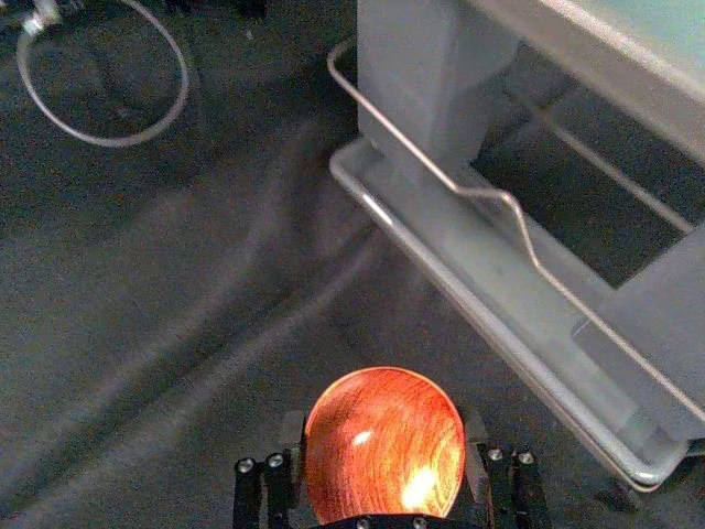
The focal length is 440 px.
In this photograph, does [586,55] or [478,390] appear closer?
[586,55]

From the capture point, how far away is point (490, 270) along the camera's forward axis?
0.810 feet

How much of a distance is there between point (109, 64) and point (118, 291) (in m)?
0.195

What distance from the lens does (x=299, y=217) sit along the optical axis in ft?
0.883

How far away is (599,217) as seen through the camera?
0.912ft

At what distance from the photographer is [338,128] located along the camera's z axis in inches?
11.93

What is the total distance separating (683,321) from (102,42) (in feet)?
1.350

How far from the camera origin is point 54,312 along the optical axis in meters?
0.239

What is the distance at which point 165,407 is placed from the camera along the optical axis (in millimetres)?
215

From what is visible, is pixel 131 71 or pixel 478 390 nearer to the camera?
pixel 478 390

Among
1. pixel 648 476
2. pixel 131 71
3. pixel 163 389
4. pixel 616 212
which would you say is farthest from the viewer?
pixel 131 71

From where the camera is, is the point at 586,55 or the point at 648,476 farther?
the point at 648,476

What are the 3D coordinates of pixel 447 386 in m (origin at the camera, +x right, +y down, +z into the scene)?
(0.049, 0.062, 0.221)

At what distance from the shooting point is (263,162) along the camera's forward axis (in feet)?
0.946

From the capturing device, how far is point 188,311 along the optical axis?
240 mm

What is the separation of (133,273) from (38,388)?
0.243 ft

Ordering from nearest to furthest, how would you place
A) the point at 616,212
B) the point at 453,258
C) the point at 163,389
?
the point at 163,389, the point at 453,258, the point at 616,212

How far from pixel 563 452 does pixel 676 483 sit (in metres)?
0.051

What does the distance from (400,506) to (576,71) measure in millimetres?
144

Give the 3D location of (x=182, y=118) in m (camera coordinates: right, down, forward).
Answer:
(-0.119, -0.104, 0.304)

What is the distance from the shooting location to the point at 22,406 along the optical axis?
0.708 feet

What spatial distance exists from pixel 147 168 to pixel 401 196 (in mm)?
168

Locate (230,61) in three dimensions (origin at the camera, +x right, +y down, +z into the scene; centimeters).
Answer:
(-9.3, -15.8, 33.3)
